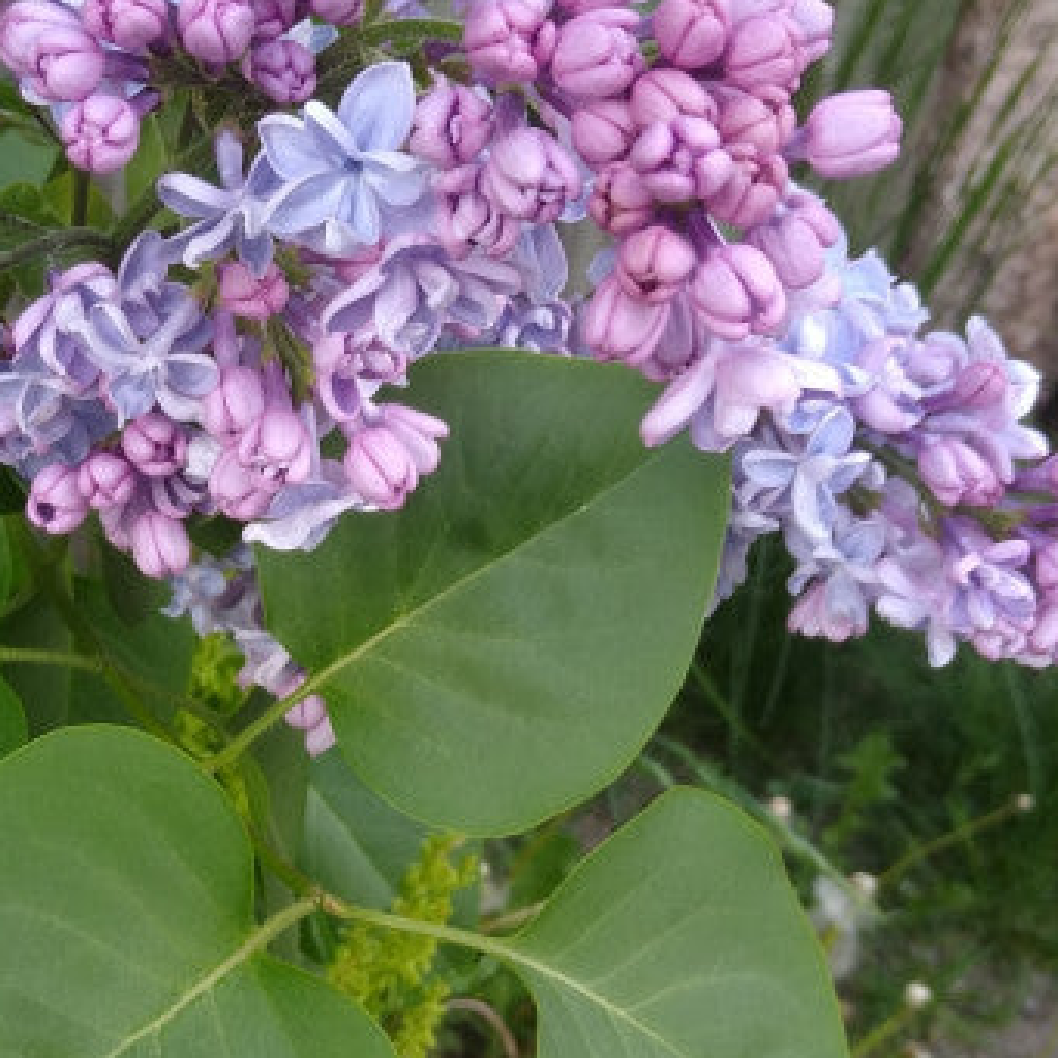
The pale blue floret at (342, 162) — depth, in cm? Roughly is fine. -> Approx. 29 cm
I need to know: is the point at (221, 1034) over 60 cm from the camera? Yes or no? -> No
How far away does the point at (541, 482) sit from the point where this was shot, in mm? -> Approx. 334 mm
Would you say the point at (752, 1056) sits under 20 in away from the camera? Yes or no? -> Yes
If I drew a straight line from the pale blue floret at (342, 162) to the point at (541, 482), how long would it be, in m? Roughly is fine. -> Approx. 0.06 m
